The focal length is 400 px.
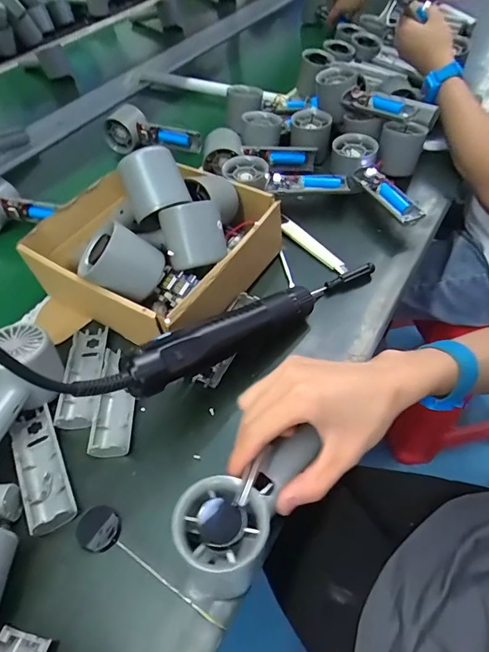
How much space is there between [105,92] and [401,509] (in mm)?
882

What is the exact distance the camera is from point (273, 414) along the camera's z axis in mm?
265

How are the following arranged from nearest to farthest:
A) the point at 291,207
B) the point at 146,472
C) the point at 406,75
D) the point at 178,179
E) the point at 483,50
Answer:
the point at 146,472, the point at 178,179, the point at 291,207, the point at 406,75, the point at 483,50

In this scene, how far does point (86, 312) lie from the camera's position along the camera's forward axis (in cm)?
41.3

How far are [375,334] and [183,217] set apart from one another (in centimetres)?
21.5

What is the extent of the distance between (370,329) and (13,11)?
1.10m

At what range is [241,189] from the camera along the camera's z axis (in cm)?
43.3

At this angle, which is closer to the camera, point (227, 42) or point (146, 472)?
point (146, 472)

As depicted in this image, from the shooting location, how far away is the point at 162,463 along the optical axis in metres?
0.33

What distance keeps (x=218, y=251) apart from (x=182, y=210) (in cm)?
4.8

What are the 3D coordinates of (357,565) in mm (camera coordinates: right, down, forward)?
(111, 236, 391)

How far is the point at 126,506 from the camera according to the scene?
309mm

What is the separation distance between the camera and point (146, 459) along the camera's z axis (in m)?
0.33

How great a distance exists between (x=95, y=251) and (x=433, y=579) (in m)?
0.42

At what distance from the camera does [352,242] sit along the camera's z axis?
0.51 m

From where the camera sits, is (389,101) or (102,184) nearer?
(102,184)

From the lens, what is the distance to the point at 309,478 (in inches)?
10.43

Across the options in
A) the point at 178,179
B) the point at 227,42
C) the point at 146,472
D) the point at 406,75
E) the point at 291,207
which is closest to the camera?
the point at 146,472

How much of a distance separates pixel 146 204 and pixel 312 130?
0.30 meters

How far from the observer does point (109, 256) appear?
0.34 meters

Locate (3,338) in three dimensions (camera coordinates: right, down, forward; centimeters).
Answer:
(-20.8, 1.0, 34.3)

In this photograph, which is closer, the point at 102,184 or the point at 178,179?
the point at 178,179

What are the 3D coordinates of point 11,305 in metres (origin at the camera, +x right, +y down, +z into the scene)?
(-0.431, -0.037, 0.734)
